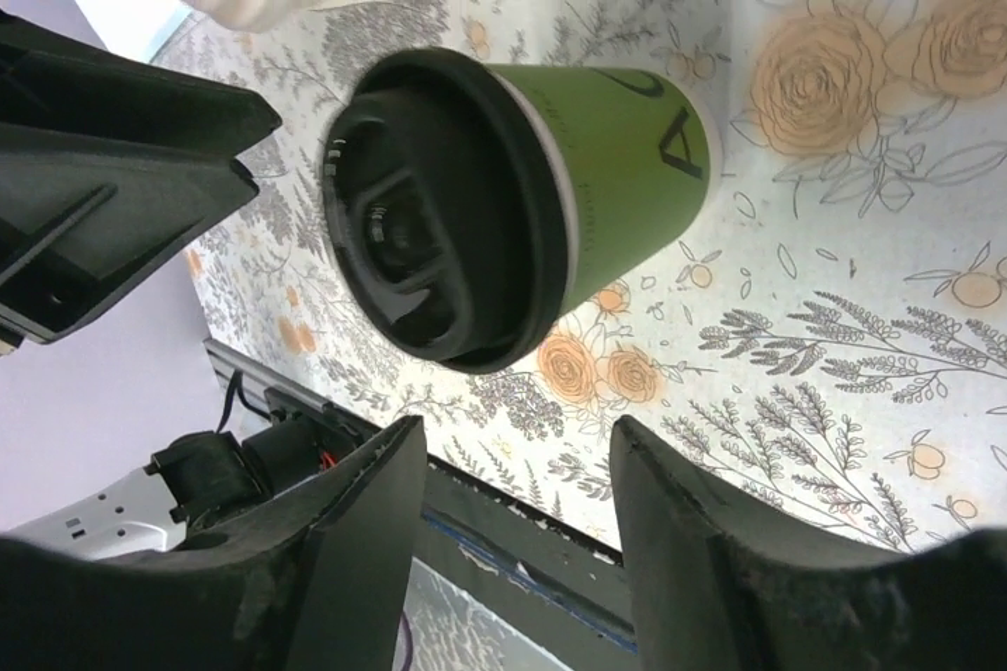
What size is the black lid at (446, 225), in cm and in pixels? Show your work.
Real size ≈ 8.4 cm
Endpoints: (396, 53), (489, 371)
Size in pixels = √((489 − 396)² + (371 − 53)²) = 331 px
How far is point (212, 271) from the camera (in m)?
0.68
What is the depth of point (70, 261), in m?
0.18
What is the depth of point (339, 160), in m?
0.17
